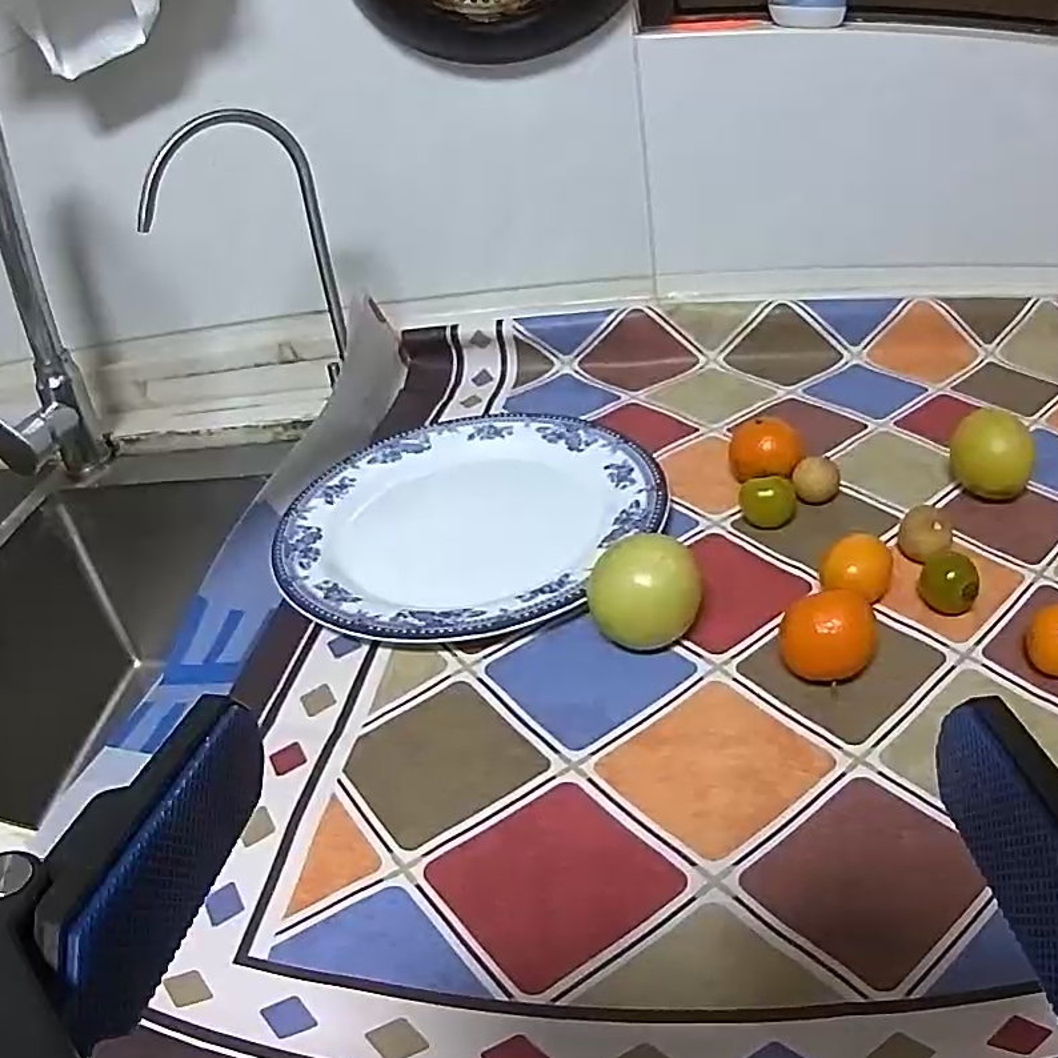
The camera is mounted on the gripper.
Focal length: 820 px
The big green fruit at (642, 589) is not as close as the orange at (826, 632) to which side edge of the photo, left or right?
=> right
If the image were flipped left-to-right, on which side of the orange at (826, 632) would the big green fruit at (642, 589) be, right or left?
=> right
